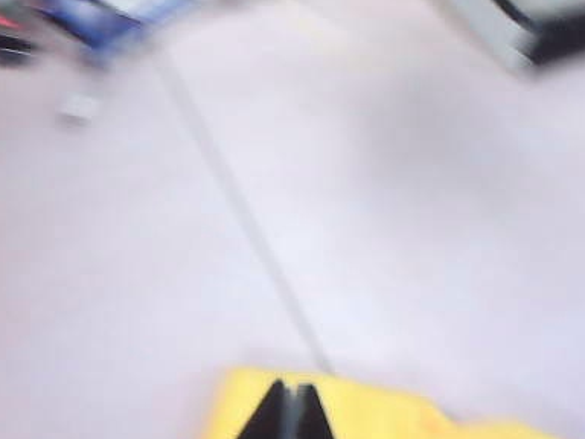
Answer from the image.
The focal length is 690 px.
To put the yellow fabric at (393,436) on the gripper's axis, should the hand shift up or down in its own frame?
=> You'd move down.
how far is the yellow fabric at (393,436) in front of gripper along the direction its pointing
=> Around 21.5 cm forward.
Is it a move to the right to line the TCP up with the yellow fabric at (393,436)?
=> Yes
